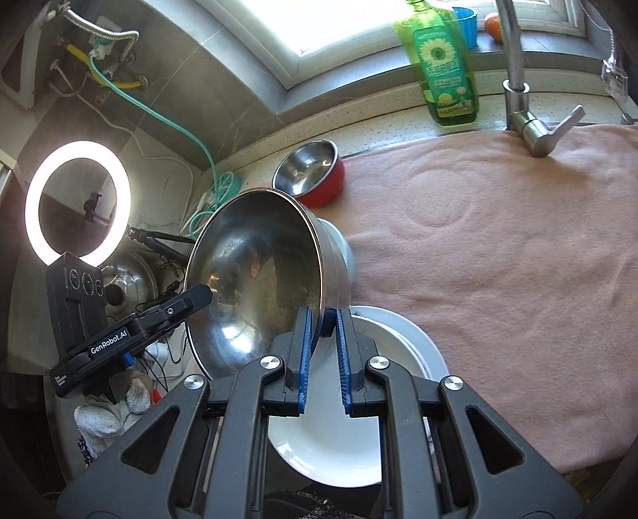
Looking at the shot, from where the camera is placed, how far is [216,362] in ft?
0.568

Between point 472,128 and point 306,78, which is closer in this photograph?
point 472,128

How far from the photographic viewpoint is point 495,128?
28.0 cm

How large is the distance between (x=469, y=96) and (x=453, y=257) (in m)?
0.252

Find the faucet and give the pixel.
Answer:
(522, 100)

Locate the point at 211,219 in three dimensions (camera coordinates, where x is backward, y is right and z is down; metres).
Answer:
(-0.193, -0.092, -0.027)

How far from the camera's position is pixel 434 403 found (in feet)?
0.200

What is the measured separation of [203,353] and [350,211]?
0.824 ft

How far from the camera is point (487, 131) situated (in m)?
0.252

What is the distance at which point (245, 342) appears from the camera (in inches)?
7.52

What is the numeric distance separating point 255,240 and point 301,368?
14.6 cm

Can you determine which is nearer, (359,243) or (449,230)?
(449,230)

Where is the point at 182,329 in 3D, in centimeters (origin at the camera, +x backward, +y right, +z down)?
(-52.3, -34.6, 19.5)

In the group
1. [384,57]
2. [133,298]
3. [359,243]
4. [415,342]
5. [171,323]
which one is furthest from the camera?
[133,298]

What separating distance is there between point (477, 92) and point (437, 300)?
1.259 feet

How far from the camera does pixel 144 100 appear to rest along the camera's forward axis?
1.336 ft

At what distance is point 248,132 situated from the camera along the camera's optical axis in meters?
0.532

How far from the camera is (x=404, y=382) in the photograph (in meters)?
0.066
